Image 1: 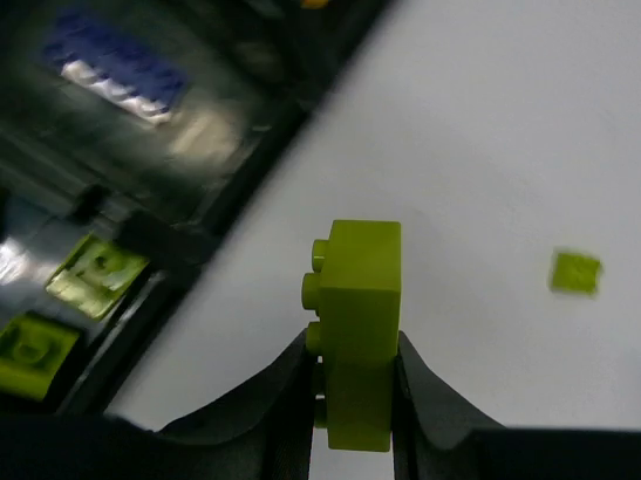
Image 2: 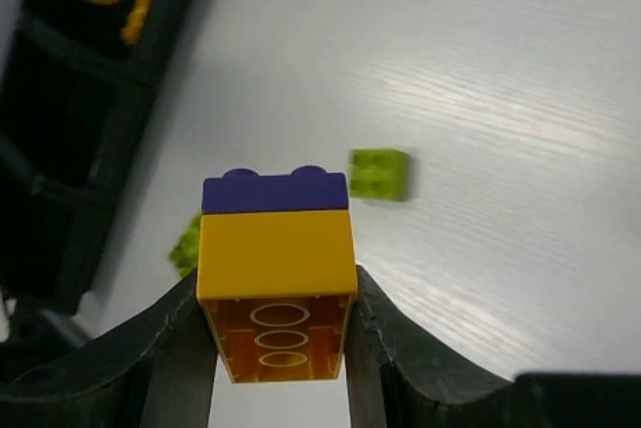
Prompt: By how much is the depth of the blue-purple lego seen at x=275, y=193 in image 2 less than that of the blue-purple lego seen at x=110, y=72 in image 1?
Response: 120 mm

